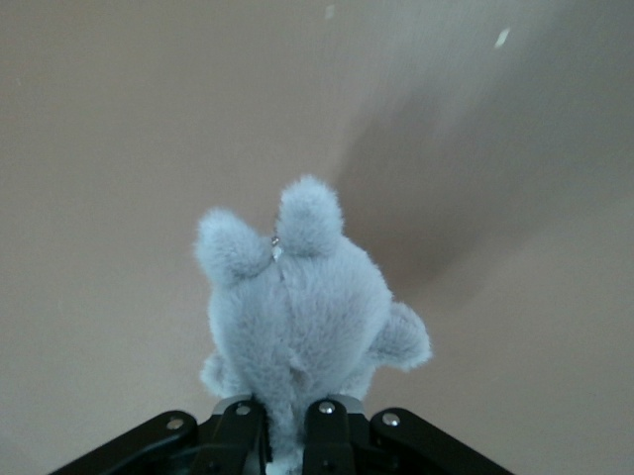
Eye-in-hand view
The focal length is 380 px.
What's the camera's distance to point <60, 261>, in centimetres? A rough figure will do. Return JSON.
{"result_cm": 27}

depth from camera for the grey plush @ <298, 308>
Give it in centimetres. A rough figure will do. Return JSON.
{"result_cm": 12}

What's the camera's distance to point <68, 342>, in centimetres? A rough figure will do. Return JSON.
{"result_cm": 29}

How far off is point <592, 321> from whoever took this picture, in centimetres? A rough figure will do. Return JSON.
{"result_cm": 21}

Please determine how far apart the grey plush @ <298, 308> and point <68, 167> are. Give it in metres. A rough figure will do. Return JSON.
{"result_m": 0.21}

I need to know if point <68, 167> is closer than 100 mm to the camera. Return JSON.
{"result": false}

